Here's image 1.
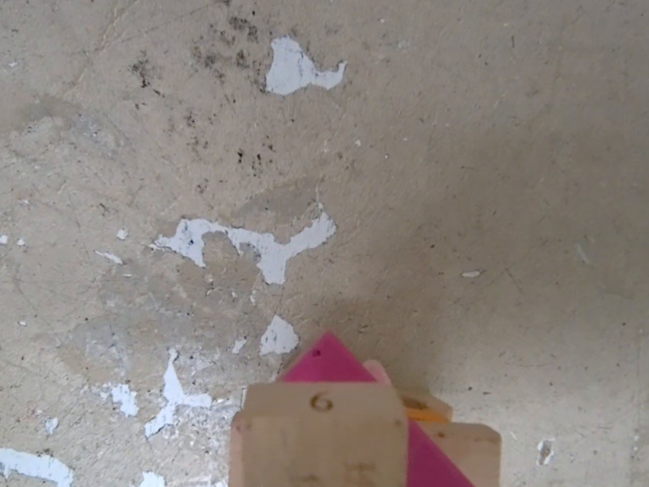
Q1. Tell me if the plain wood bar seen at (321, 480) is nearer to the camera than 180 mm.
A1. yes

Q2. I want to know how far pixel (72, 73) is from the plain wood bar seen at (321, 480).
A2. About 190 mm.

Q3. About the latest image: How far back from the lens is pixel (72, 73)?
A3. 208 mm.

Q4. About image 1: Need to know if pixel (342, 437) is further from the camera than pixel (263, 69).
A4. no

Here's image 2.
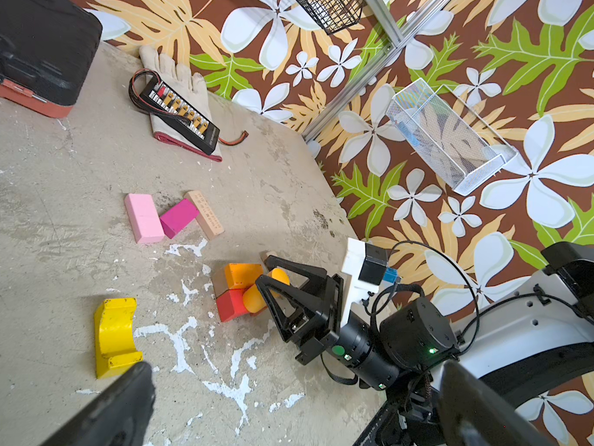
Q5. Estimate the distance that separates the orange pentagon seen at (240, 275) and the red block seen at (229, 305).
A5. It comes to 37 mm.

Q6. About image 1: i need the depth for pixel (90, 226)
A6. Roughly 200 mm.

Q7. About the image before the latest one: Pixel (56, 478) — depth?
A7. Estimated at 187 mm.

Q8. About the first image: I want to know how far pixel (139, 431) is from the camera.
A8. 191 mm.

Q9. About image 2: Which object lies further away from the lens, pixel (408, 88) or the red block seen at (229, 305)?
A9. It's pixel (408, 88).

